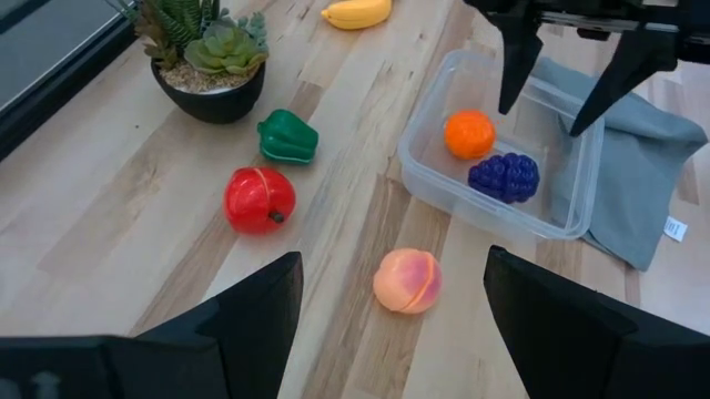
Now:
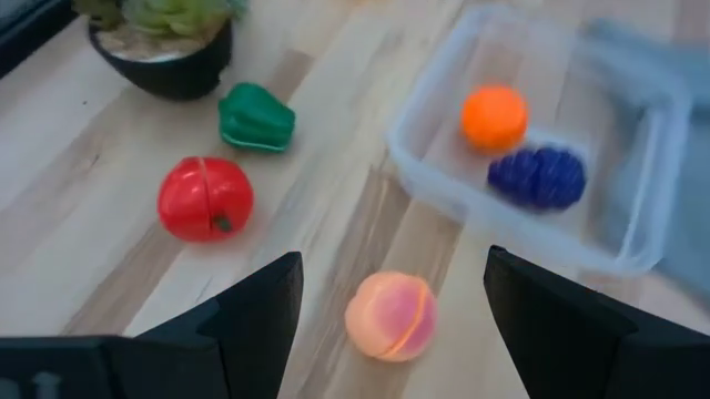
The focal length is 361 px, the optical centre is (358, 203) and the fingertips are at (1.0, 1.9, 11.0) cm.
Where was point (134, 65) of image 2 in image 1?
[193, 97]
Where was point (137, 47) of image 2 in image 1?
[194, 82]
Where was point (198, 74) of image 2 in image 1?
[238, 103]
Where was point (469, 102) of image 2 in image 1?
[451, 122]
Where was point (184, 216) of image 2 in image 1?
[245, 213]
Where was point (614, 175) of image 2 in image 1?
[558, 175]
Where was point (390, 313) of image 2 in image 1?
[409, 276]
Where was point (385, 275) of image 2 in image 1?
[401, 251]
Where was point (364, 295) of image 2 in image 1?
[387, 266]
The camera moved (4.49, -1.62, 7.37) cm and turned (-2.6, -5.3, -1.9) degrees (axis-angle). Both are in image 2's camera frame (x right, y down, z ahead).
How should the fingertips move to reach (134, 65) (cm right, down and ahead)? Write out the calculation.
Match in image 1: (193, 97)
Lens distortion: small
With the camera's turn undone = (193, 97) rotated by (2.6, 5.3, 1.9) degrees = (234, 78)
Disparity in x = 234 - 134 = 100 px
Pixels from centre = 234 - 358 = -124 px
Depth = (focal length * move right - pixels from centre * move ahead) / disparity = (361 * 4.49 - (-124) * 7.37) / 100 = (1620.89 - (-913.88)) / 100 = 2534.77 / 100 = 25.3 cm
Right of the camera ≈ -15.9 cm
Down from the camera ≈ -9.8 cm
Offset = (right, down, depth) - fingertips = (-15.9, -9.8, 25.3) - (1.0, 1.9, 11.0) = (-16.9, -11.7, 14.3) cm
Would the fingertips close on that exact spot? no
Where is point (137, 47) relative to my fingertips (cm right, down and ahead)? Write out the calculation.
Match in image 1: (194, 82)
Lens distortion: small
With the camera's turn undone = (194, 82) rotated by (2.6, 5.3, 1.9) degrees = (235, 63)
Disparity in x = 235 - 137 = 98 px
Pixels from centre = 235 - 358 = -123 px
Depth = (focal length * move right - pixels from centre * move ahead) / disparity = (361 * 4.49 - (-123) * 7.37) / 98 = (1620.89 - (-906.51)) / 98 = 2527.4 / 98 = 25.8 cm
Right of the camera ≈ -16.1 cm
Down from the camera ≈ -11.4 cm
Offset = (right, down, depth) - fingertips = (-16.1, -11.4, 25.8) - (1.0, 1.9, 11.0) = (-17.1, -13.3, 14.8) cm
Would the fingertips close on that exact spot? no
